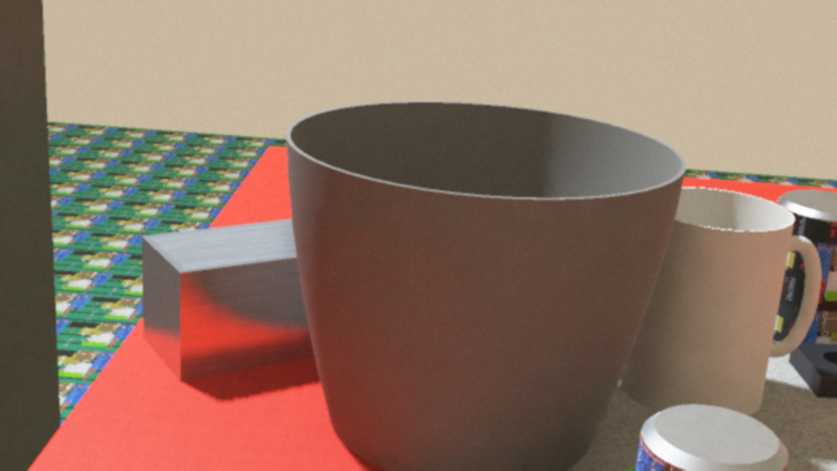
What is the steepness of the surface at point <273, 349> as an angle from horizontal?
90°

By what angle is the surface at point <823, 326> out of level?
90°

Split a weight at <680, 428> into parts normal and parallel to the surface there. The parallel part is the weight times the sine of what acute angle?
0°

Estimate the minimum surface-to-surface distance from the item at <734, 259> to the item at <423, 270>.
1.2 cm

